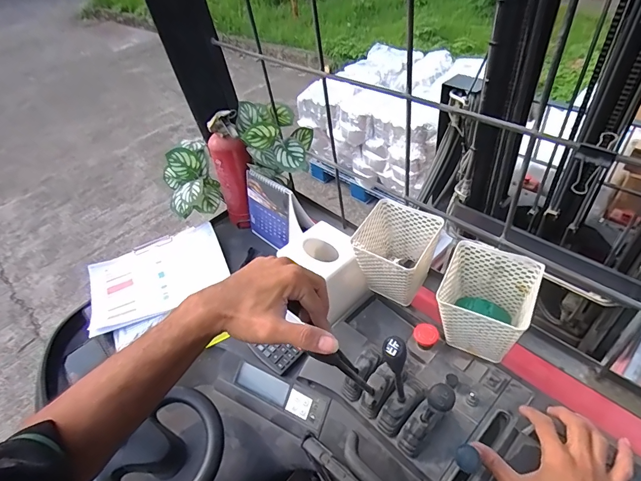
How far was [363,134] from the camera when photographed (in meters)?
2.758

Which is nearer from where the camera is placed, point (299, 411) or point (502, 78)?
point (299, 411)

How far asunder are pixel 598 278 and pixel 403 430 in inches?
50.98

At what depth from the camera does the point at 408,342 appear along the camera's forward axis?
660 millimetres

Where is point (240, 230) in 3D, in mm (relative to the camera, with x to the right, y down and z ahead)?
(-208, -25, 994)

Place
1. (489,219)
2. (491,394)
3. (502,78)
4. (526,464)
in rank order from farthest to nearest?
(489,219) → (502,78) → (491,394) → (526,464)

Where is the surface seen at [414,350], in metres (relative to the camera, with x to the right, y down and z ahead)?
(0.159, 0.186, 0.648)

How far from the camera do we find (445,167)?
1.769m

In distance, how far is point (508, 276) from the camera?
580 millimetres

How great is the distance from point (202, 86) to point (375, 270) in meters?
0.576

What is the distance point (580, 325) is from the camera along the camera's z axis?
1759 mm

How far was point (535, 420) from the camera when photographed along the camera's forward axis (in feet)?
1.588

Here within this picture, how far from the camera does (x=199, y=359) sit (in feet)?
2.511

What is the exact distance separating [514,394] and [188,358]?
466mm

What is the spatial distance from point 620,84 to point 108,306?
4.998ft

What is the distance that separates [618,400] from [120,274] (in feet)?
3.191

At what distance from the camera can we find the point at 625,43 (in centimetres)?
109.1

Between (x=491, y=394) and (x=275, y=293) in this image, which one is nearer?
(x=275, y=293)

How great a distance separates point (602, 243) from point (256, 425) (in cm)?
170.6

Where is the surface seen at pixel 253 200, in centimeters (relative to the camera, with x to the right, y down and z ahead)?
(-15.8, -9.3, 89.9)

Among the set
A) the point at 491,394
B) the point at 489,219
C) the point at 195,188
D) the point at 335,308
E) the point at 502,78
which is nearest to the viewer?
the point at 491,394

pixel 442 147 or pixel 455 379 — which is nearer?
pixel 455 379

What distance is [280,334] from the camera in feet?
1.159
